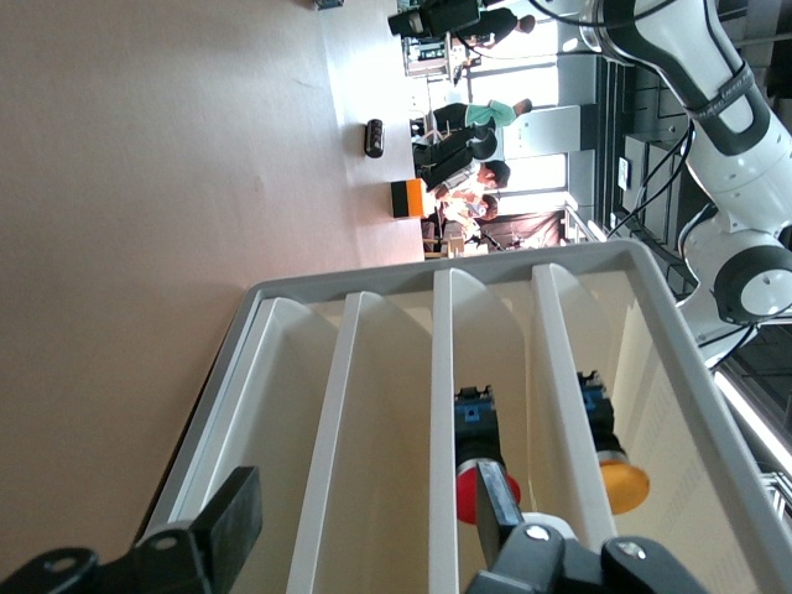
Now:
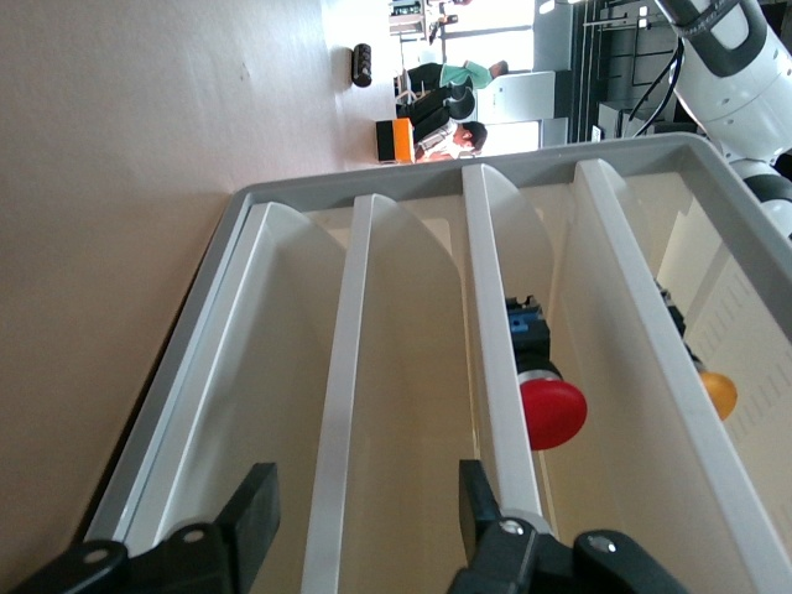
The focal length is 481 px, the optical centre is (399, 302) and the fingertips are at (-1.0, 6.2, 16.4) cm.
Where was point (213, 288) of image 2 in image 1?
[227, 374]
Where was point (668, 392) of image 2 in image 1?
[574, 484]
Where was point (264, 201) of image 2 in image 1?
[272, 296]
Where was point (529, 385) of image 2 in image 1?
[470, 470]
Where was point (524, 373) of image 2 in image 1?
[469, 460]
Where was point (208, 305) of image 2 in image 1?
[223, 388]
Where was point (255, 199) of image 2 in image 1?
[264, 295]
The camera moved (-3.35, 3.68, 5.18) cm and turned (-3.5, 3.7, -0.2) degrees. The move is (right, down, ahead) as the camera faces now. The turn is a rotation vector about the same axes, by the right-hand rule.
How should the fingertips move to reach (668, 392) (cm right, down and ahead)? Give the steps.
In image 1: (574, 484)
Lens distortion: small
Without the rotation = (574, 484) rotated by (3.5, -3.7, 0.2) degrees = (536, 448)
Disparity in x = 536 - 668 = -132 px
Pixels from centre = 536 - 399 = 137 px
Depth = (focal length * move right - pixels from centre * move ahead) / disparity = (481 * (-3.35) - 137 * 5.18) / (-132) = (-1611.35 - 709.66) / (-132) = -2321.01 / (-132) = 17.6 cm
Right of the camera = (x - centre x) * depth / focal length = (668 - 399) * 17.6 / 481 = 9.8 cm
Down from the camera = (y - centre y) * depth / focal length = (392 - 302) * 17.6 / 481 = 3.3 cm
From the fingertips = (right, down, depth) - fingertips = (9.8, 3.3, 17.6) - (-1.0, 6.2, 16.4) = (10.8, -2.9, 1.2) cm
Is that point where the fingertips would close? no
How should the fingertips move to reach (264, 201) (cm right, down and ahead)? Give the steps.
In image 1: (272, 296)
Lens distortion: small
Without the rotation = (272, 296) rotated by (3.5, -3.7, 0.2) degrees = (238, 266)
Disparity in y = 266 - 201 = 65 px
Pixels from centre = 266 - 302 = -36 px
Depth = (focal length * move down - pixels from centre * move ahead) / disparity = (481 * 3.68 - (-36) * 5.18) / 65 = (1770.08 - (-186.48)) / 65 = 1956.56 / 65 = 30.1 cm
Right of the camera = (x - centre x) * depth / focal length = (264 - 399) * 30.1 / 481 = -8.4 cm
Down from the camera = (y - centre y) * depth / focal length = (201 - 302) * 30.1 / 481 = -6.3 cm
From the fingertips = (right, down, depth) - fingertips = (-8.4, -6.3, 30.1) - (-1.0, 6.2, 16.4) = (-7.4, -12.5, 13.7) cm
Is that point where the fingertips would close? no
